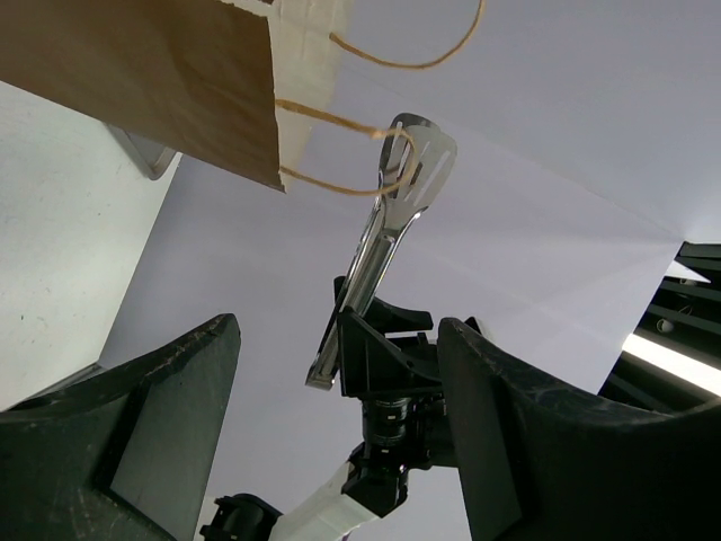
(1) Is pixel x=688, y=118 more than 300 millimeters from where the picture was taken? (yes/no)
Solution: Yes.
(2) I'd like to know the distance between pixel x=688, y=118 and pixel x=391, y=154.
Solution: Roughly 442 millimeters.
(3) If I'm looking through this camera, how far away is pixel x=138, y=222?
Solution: Roughly 756 millimeters.
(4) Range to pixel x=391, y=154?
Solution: Roughly 339 millimeters.
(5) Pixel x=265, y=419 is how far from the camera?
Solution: Roughly 917 millimeters.
